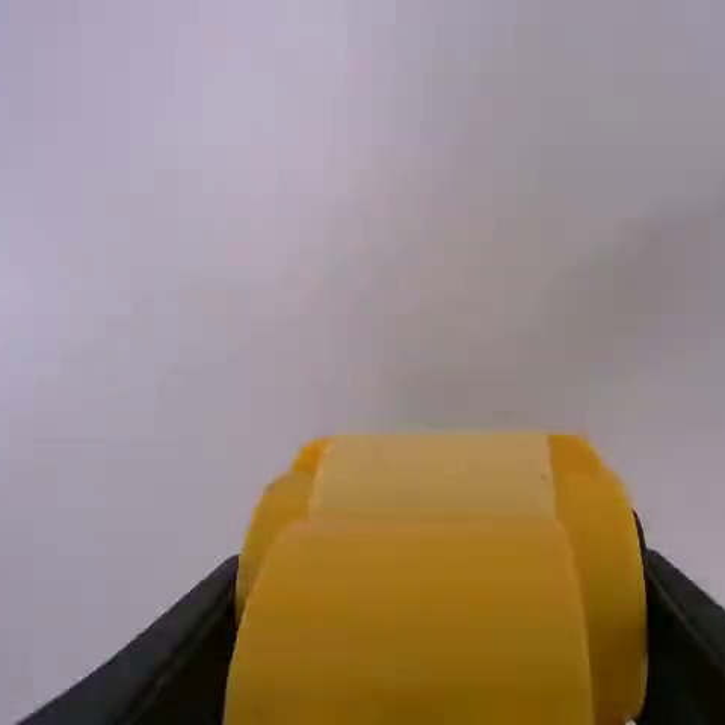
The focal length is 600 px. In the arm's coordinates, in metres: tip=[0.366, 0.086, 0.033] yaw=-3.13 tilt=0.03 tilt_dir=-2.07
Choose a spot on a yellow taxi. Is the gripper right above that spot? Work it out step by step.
Yellow taxi: at (414, 604)
Where the gripper would land: (445, 395)
Gap right in the picture ≈ -0.004 m
Gap up in the picture ≈ 0.024 m (as if seen from straight overhead; perspective puts the point's pixel below the landing spot)
Picture right, in the arm's axes = (cos(yaw), sin(yaw)) = (cos(-3.13), sin(-3.13)) = (-1.000, -0.012)
Picture up, in the arm's axes = (-sin(yaw), cos(yaw)) = (0.012, -1.000)
Move = gap right × picture right + gap up × picture up = -0.004 × (-1.000, -0.012) + 0.024 × (0.012, -1.000) = (0.004, -0.024) m
Target = tip + move = (0.366, 0.086) + (0.004, -0.024) = (0.370, 0.062) m
Length of the move = √(0.004² + (-0.024)²) = 0.024 m
Lined up (within 0.02 m)? 0.024 ≥ 0.02, so no
